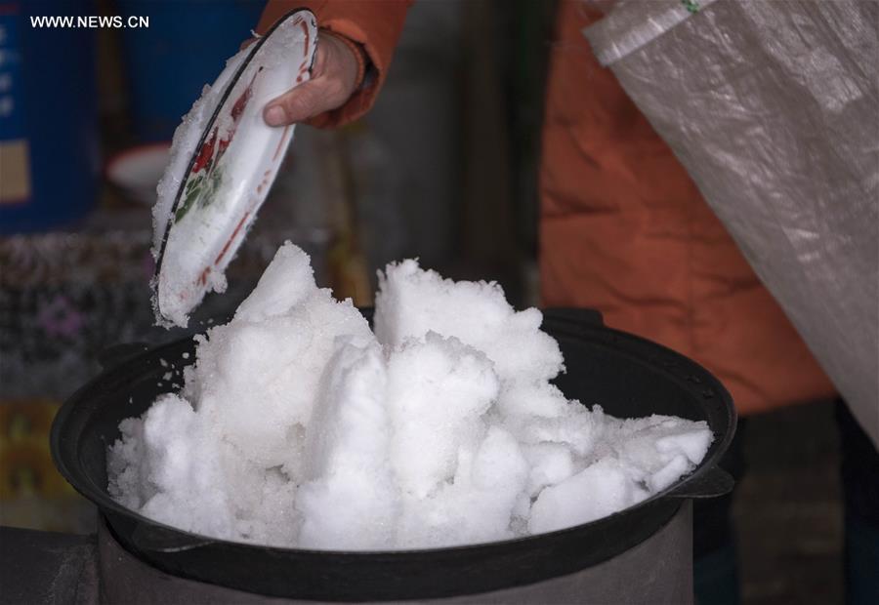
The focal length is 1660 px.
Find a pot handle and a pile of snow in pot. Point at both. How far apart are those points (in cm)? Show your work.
Pot handle: at (165, 540), depth ≈ 120.1 cm
Pile of snow in pot: at (387, 423), depth ≈ 130.0 cm
Offset in the image plane ≈ 17.5 cm
Depth offset = 130.0 - 120.1 = 9.9 cm
Total distance = √(offset in the image plane² + depth offset²) = √(17.5² + 9.9²) = 20.1 cm
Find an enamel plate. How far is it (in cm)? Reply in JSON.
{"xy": [226, 166], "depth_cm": 146.8}
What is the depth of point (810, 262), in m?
1.553
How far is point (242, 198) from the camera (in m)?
1.463
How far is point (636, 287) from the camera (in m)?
1.868
